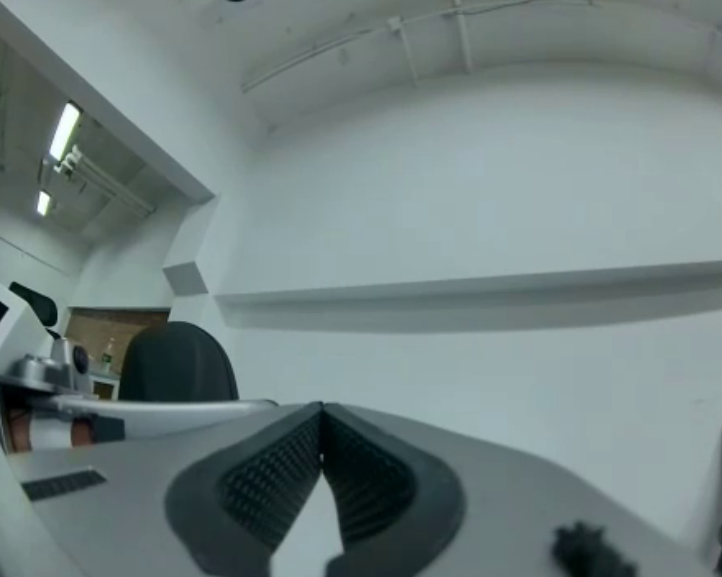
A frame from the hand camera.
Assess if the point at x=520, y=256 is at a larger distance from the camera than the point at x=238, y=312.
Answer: No
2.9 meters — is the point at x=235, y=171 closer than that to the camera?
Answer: Yes
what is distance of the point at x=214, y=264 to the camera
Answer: 1.26 meters from the camera.
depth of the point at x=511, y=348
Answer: It's roughly 0.82 meters from the lens.
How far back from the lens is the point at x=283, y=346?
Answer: It's roughly 1.12 meters from the lens.
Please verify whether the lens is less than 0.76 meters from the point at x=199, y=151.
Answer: No
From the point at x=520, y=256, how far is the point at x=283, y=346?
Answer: ~1.05 meters
